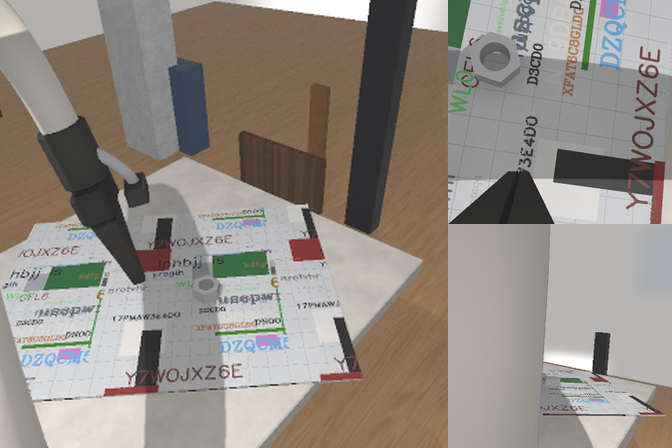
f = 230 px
Are the camera and the nut at [489, 47] separated by more than 300 mm? Answer yes or no. -> No.
Estimate how far from the lens the spot at pixel [660, 147] is. In millimetres, please. -> 226 mm.
Under 440 mm from the camera, the spot at pixel [498, 17]? Answer yes or no. -> Yes.
130 mm — is the spot at pixel [650, 41] closer than that to the camera? Answer yes or no. -> No.
